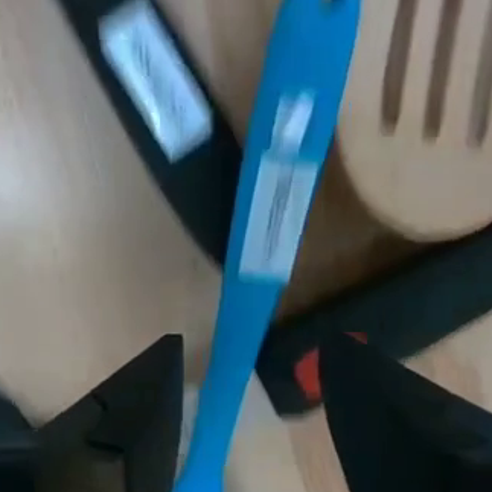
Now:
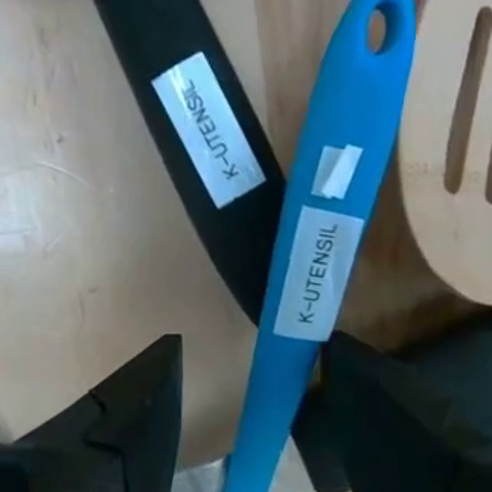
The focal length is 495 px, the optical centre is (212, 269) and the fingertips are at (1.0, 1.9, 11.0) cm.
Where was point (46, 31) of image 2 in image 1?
out of view
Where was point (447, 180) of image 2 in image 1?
[384, 123]
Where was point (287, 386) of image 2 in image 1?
[252, 326]
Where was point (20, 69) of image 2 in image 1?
out of view
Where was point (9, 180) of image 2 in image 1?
out of view
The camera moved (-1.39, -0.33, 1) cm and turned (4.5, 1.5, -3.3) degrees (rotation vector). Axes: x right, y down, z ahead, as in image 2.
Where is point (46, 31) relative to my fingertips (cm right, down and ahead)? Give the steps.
Match in image 1: out of view, so can't triangulate
Depth: about 11.4 cm
Right of the camera = (x - centre x) * depth / focal length = (46 - 212) * 11.4 / 495 = -3.8 cm
Down from the camera = (y - centre y) * depth / focal length = (31 - 269) * 11.4 / 495 = -5.5 cm
From the fingertips = (right, down, depth) - fingertips = (-3.8, -5.5, 11.4) - (1.0, 1.9, 11.0) = (-4.8, -7.4, 0.4) cm
Between the fingers? no
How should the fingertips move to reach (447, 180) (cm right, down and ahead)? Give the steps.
Match in image 1: (384, 123)
Lens distortion: small
Without the rotation = (384, 123) rotated by (-4.5, -1.5, 3.3) degrees = (373, 175)
Shift in x = 373 - 447 = -74 px
Pixels from centre = 373 - 212 = 161 px
Depth = (focal length * move right - pixels from centre * move ahead) / shift = (495 * (-1.39) - 161 * 1) / (-74) = (-688.05 - 161) / (-74) = -849.05 / (-74) = 11.5 cm
Right of the camera = (x - centre x) * depth / focal length = (447 - 212) * 11.5 / 495 = 5.5 cm
Down from the camera = (y - centre y) * depth / focal length = (180 - 269) * 11.5 / 495 = -2.1 cm
From the fingertips = (right, down, depth) - fingertips = (5.5, -2.1, 11.5) - (1.0, 1.9, 11.0) = (4.5, -4.0, 0.5) cm
Between the fingers? no
